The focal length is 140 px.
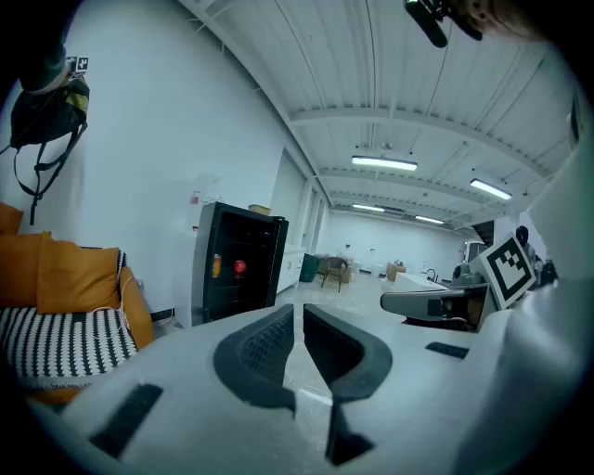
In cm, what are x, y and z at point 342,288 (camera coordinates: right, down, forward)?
(106.2, 121.5, 301.3)

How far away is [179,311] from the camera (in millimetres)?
951

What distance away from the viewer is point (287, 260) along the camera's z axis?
1.946m

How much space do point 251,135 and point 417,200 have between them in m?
5.018

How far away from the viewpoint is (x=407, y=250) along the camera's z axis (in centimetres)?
466.6

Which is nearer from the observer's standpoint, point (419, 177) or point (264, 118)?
point (264, 118)

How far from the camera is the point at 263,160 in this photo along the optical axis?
1.736 m

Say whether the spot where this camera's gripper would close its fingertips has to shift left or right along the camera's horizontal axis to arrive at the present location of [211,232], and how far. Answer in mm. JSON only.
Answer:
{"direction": "left", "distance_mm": 370}

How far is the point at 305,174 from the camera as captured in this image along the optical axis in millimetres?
3443

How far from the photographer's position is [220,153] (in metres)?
1.146

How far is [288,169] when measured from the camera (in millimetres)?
2770

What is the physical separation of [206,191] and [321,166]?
3.234 meters

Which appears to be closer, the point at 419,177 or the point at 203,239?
the point at 203,239

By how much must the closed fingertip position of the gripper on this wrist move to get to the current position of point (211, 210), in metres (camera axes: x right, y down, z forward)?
(-0.398, -0.173, 0.463)

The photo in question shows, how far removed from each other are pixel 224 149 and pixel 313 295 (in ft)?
8.262

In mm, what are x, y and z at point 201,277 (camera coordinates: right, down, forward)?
(-441, 193, 562)

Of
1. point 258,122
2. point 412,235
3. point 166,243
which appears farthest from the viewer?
point 412,235

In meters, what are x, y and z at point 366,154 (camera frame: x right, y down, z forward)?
(1.437, -1.704, 2.477)

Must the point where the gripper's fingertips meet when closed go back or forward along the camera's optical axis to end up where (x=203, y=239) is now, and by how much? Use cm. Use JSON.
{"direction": "forward", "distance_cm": 48.9}

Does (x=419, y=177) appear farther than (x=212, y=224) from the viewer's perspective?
Yes

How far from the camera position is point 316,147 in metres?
2.671

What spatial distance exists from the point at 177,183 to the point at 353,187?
445.9 cm

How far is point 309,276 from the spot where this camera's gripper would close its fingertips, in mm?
3011

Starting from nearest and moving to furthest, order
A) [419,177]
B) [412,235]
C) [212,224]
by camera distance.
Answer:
[212,224] → [419,177] → [412,235]

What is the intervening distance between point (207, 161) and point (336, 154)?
265.4 centimetres

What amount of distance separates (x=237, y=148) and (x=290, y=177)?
1.717 metres

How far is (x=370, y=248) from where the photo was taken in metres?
5.128
